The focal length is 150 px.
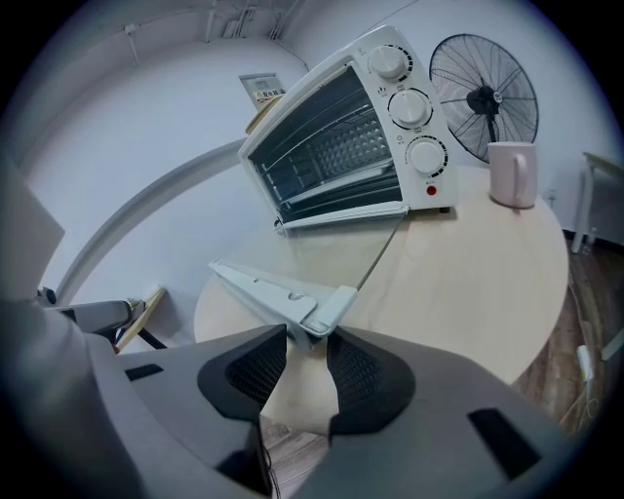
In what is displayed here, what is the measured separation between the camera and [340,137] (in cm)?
39.3

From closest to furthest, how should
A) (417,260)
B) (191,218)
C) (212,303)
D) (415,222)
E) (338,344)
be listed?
(338,344) < (417,260) < (415,222) < (212,303) < (191,218)

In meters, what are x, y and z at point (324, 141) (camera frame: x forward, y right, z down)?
(0.429, 0.046, -0.377)

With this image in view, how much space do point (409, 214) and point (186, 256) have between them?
146.2 centimetres

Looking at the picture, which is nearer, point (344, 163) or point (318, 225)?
point (318, 225)

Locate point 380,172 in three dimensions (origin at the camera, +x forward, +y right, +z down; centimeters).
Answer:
(21.7, 11.9, -13.7)

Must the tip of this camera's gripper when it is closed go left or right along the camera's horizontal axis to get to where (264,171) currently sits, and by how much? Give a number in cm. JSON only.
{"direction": "left", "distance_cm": 11.9}

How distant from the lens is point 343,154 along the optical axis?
422 mm

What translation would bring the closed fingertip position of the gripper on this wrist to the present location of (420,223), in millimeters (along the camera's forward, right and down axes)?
(68, 160, -93)

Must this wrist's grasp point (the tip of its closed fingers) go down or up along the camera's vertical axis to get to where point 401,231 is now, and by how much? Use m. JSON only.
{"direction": "up", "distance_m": 0.082}

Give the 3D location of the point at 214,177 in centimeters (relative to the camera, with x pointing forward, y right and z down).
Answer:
(104.6, -82.8, -64.1)

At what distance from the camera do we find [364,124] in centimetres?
33.0

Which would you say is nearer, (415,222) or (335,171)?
(415,222)

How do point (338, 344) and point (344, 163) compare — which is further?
point (344, 163)

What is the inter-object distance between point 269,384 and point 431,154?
0.269m

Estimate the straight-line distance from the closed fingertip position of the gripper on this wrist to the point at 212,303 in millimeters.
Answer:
240

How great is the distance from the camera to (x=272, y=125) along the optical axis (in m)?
0.240

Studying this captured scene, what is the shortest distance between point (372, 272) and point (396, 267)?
2.4 cm

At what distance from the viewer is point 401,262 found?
137 millimetres

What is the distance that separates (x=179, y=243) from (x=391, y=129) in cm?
145.4

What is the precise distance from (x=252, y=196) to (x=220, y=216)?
1.109 ft

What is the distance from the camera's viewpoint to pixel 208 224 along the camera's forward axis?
1.090 metres

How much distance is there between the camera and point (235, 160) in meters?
1.111

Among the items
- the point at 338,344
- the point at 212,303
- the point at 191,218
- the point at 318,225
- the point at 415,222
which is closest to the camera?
the point at 338,344

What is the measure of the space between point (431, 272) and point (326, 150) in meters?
0.504

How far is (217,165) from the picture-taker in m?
1.039

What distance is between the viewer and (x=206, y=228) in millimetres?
1086
